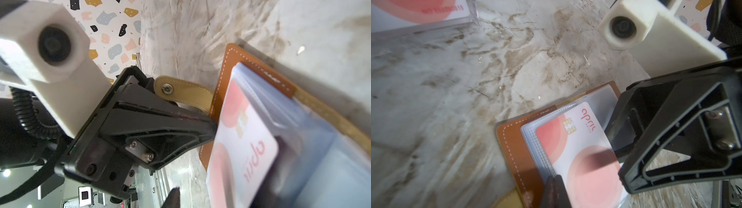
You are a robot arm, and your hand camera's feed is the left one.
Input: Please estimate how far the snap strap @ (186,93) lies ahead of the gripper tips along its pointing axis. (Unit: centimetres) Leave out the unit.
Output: 7.4
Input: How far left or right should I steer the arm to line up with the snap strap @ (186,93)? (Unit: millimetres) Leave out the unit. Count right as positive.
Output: -17
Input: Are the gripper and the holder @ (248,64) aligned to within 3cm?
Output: no
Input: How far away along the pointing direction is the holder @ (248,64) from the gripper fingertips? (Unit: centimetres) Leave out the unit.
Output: 3.4
